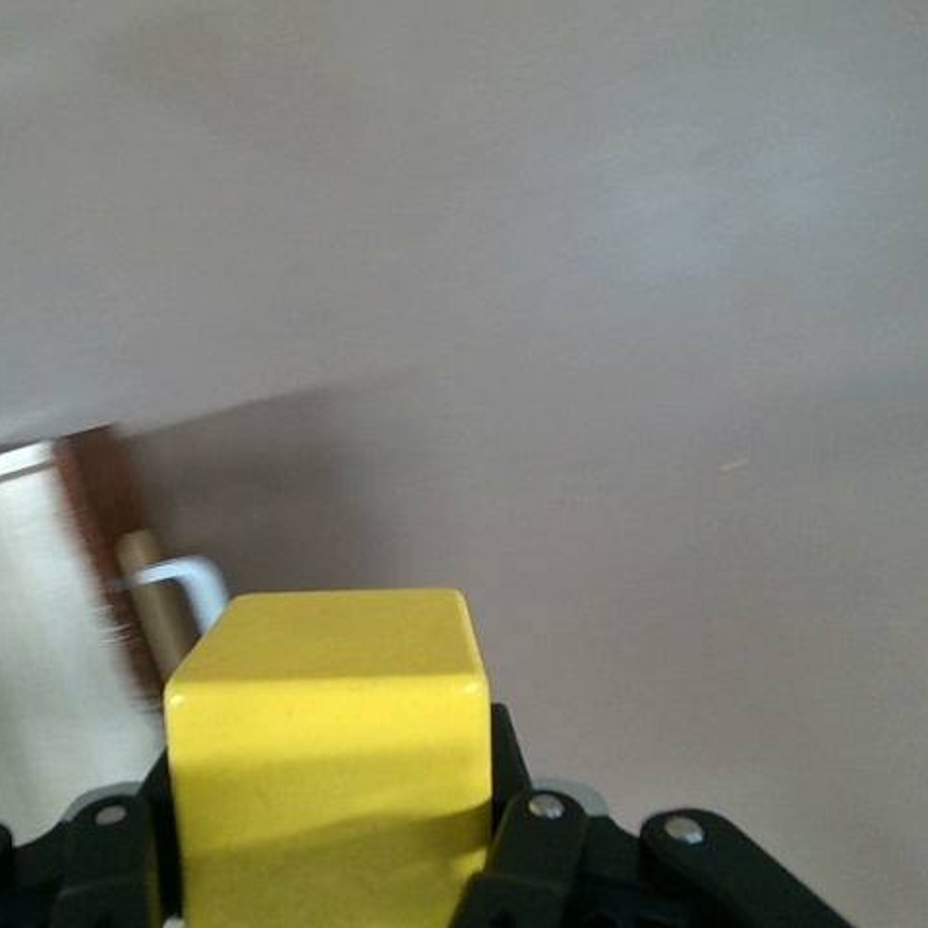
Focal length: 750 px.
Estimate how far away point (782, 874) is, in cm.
9.6
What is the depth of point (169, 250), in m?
0.50
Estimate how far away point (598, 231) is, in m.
0.48
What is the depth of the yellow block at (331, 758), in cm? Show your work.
Real size ≈ 5.1 cm
Opposite edges: (169, 758), (490, 758)
Apparent size = 490 - 169 = 321 px
Distance = focal length * real size / apparent size = 750 * 5.1 / 321 = 11.9 cm
